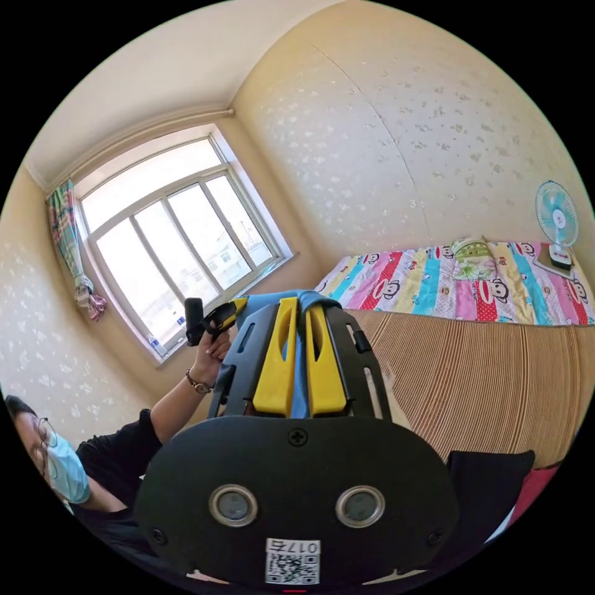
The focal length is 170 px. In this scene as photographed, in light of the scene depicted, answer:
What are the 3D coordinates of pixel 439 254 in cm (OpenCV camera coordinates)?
(94.6, -33.2, 92.6)

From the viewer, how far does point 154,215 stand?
3.807 ft

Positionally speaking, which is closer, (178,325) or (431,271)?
(431,271)

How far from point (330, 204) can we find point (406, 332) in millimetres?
1274

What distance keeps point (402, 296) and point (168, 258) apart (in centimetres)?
183.3

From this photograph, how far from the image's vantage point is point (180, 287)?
53.25 inches

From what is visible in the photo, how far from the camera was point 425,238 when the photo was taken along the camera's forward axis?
40.52 inches

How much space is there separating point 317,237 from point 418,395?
5.542 ft

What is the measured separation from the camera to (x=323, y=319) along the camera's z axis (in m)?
0.098

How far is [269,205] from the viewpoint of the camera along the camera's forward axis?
162.6 cm

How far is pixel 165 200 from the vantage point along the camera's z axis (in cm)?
118.1

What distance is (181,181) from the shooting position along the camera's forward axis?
123.5cm

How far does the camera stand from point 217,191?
1501 millimetres

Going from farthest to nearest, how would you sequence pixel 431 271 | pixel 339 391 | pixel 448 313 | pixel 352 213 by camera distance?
pixel 352 213, pixel 431 271, pixel 448 313, pixel 339 391

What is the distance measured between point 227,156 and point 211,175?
0.285m

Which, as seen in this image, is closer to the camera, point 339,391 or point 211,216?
point 339,391

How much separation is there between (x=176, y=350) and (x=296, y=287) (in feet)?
4.245

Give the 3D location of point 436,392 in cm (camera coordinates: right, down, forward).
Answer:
(44.2, 28.5, 41.3)

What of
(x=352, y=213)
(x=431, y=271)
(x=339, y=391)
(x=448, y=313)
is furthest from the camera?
(x=352, y=213)

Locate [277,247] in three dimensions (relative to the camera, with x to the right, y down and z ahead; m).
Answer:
(-0.248, -0.619, 1.863)

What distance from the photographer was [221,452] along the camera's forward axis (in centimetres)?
3.8

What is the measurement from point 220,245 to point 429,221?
5.919ft
